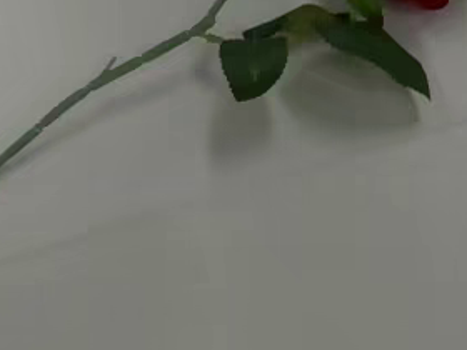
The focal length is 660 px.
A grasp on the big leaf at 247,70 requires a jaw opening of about 2.8 cm.
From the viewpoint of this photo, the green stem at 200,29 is 37.2 cm away.
